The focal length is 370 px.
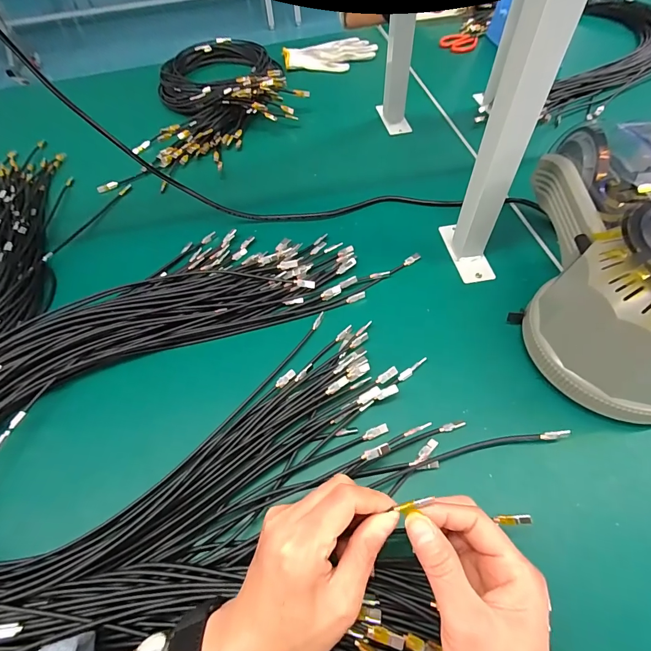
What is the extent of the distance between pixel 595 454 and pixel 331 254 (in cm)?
33.5

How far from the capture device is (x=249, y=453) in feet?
1.114

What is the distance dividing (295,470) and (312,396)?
0.069 m

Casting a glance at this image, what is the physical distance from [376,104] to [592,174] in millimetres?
422

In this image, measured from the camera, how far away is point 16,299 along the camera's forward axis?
1.495 feet

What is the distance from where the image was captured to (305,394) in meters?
0.364

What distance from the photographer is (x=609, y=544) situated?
0.285m

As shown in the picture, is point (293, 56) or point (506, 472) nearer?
point (506, 472)

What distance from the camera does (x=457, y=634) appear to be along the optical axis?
0.603 feet

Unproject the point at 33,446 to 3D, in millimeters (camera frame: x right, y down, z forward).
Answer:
(-292, 121, 369)

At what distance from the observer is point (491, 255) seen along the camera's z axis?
0.462 metres

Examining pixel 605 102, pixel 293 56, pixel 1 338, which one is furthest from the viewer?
pixel 293 56

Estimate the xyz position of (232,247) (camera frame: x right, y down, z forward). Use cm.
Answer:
(-12.6, -10.5, 50.0)

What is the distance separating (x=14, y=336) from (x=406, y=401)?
0.440m

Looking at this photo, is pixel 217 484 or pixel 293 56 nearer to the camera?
pixel 217 484

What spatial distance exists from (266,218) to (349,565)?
1.441 ft

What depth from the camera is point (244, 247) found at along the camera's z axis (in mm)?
499

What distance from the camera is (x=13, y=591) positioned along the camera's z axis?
26.7cm

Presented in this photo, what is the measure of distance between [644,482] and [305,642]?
29.8 centimetres

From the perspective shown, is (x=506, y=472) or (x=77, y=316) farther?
(x=77, y=316)

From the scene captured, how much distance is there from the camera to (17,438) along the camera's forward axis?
1.200 ft

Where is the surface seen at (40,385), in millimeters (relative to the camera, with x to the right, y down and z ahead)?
(-298, 63, 387)

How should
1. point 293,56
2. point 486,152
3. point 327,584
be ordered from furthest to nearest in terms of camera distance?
point 293,56 > point 486,152 > point 327,584
